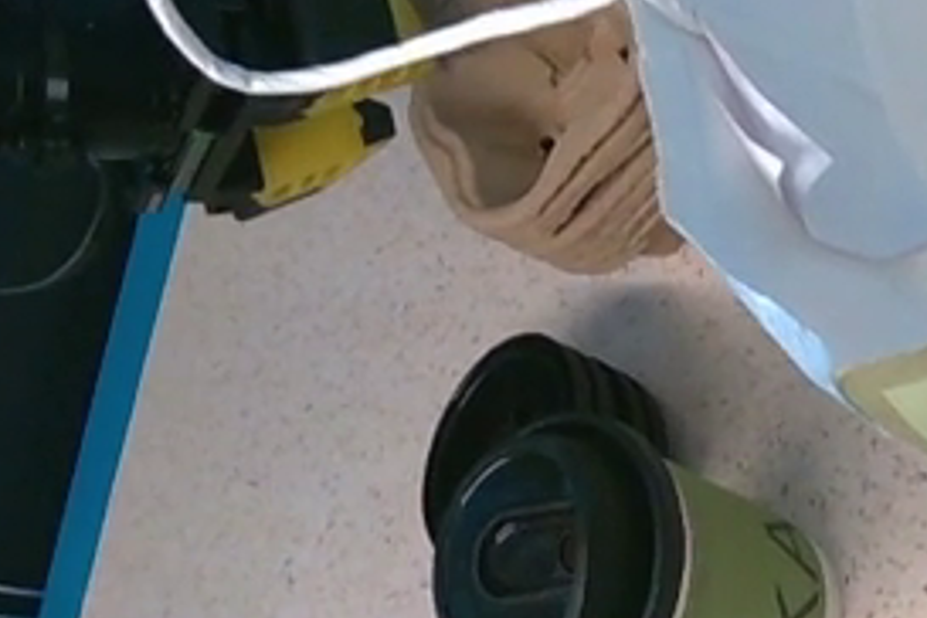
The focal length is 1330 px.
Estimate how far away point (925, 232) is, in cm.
18.3
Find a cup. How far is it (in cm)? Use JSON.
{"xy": [606, 578], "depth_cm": 35.1}
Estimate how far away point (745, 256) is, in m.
0.155
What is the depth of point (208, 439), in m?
0.738
